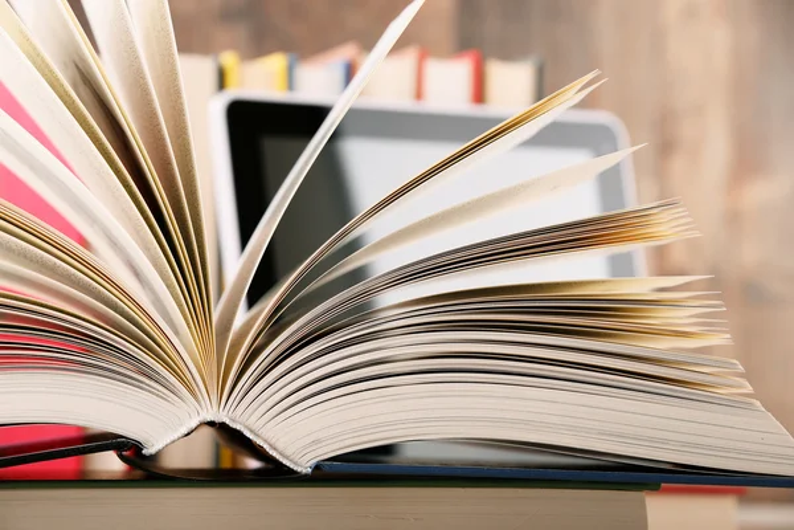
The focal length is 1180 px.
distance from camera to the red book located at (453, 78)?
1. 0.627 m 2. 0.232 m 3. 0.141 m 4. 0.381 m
1. 0.627 m
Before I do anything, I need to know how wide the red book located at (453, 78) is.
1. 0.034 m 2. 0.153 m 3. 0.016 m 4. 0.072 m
1. 0.034 m
